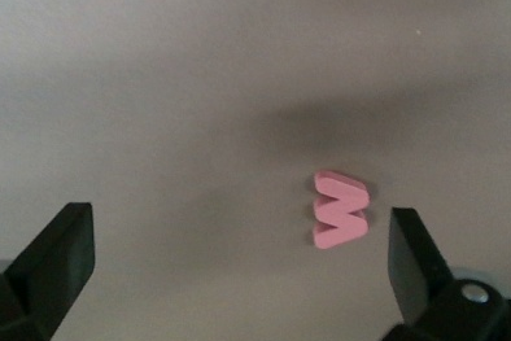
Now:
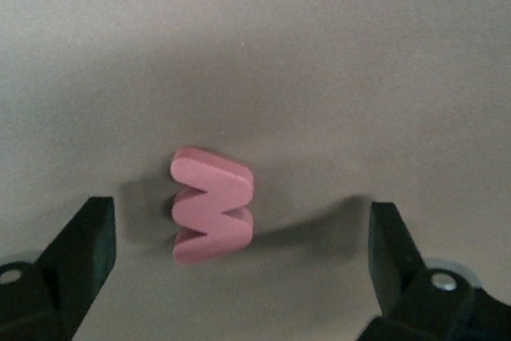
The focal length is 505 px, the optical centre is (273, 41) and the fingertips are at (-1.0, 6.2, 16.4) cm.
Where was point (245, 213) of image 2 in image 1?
[364, 213]
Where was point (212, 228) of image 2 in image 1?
[341, 223]
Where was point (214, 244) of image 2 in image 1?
[342, 234]
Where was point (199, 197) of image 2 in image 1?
[334, 203]
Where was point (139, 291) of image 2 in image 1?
[287, 266]
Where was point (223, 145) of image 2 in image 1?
[348, 169]
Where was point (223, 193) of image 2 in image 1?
[350, 200]
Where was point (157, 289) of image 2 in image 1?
[300, 265]
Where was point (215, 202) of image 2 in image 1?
[344, 206]
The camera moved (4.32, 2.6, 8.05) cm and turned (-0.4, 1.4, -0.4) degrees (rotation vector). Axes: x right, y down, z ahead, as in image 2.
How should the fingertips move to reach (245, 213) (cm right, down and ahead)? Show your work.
In image 1: (364, 213)
Lens distortion: small
Corrected for the turn = (364, 213) rotated by (0.4, -1.4, 0.4) degrees = (350, 209)
Parallax in x = 350 − 245 = 105 px
Pixels from centre = 350 − 273 = 77 px
Depth = (focal length × move right − pixels from centre × move ahead) ÷ parallax = (505 × 4.32 − 77 × 8.05) ÷ 105 = (2181.6 − 619.85) ÷ 105 = 1561.75 ÷ 105 = 14.9 cm
Right of the camera = (x − centre x) × depth ÷ focal length = (245 − 273) × 14.9 ÷ 505 = -0.8 cm
Down from the camera = (y − centre y) × depth ÷ focal length = (213 − 41) × 14.9 ÷ 505 = 5.1 cm
From the fingertips = (right, down, depth) − fingertips = (-0.8, 5.1, 14.9) − (-1.0, 6.2, 16.4) = (0.2, -1.1, -1.5) cm
Would the fingertips close on that exact spot? maybe
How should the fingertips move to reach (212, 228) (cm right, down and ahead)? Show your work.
In image 1: (341, 223)
Lens distortion: small
Corrected for the turn = (341, 223) rotated by (0.4, -1.4, 0.4) degrees = (327, 219)
Parallax in x = 327 − 212 = 115 px
Pixels from centre = 327 − 273 = 54 px
Depth = (focal length × move right − pixels from centre × move ahead) ÷ parallax = (505 × 4.32 − 54 × 8.05) ÷ 115 = (2181.6 − 434.7) ÷ 115 = 1746.9 ÷ 115 = 15.2 cm
Right of the camera = (x − centre x) × depth ÷ focal length = (212 − 273) × 15.2 ÷ 505 = -1.8 cm
Down from the camera = (y − centre y) × depth ÷ focal length = (228 − 41) × 15.2 ÷ 505 = 5.6 cm
From the fingertips = (right, down, depth) − fingertips = (-1.8, 5.6, 15.2) − (-1.0, 6.2, 16.4) = (-0.8, -0.6, -1.2) cm
Would the fingertips close on that exact spot? yes
